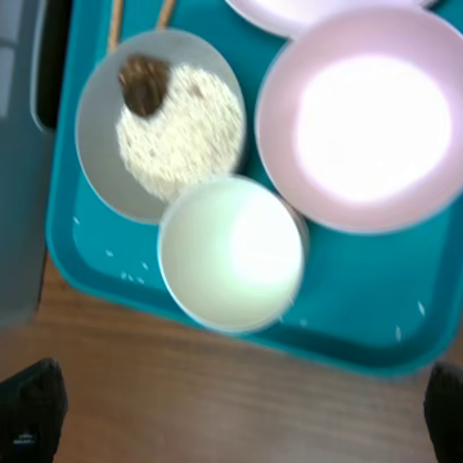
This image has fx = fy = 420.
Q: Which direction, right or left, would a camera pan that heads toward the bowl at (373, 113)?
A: right
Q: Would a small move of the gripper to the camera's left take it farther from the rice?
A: no
